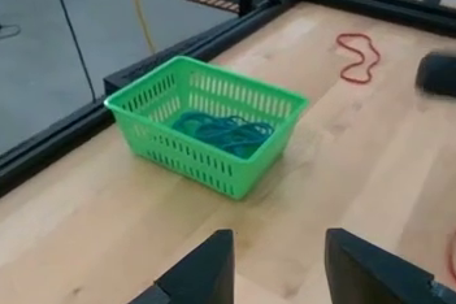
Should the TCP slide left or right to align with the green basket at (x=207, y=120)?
Left.
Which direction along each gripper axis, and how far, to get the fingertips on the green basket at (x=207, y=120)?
Left by 45 mm, down by 34 mm, forward by 332 mm.
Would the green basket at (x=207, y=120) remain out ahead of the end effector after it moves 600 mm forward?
Nope.
